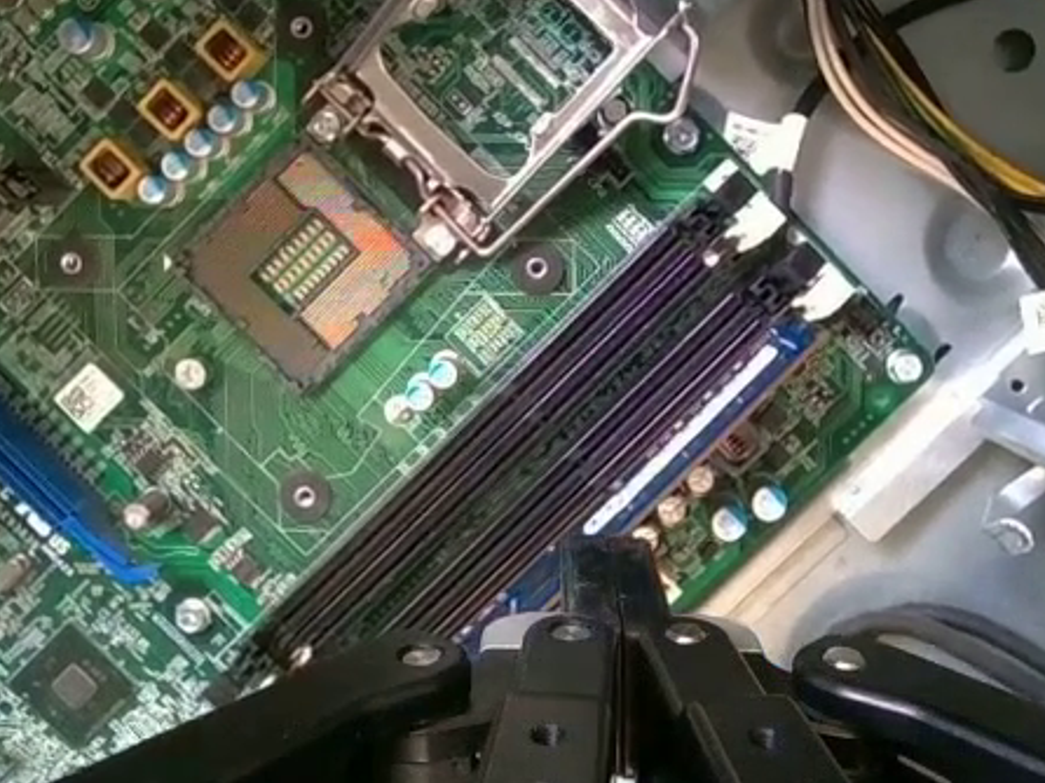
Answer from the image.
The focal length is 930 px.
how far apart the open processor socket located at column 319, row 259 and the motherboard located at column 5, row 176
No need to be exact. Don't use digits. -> Seven centimetres
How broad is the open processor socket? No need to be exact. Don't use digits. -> Four centimetres
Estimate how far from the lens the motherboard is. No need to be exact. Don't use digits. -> Twenty centimetres
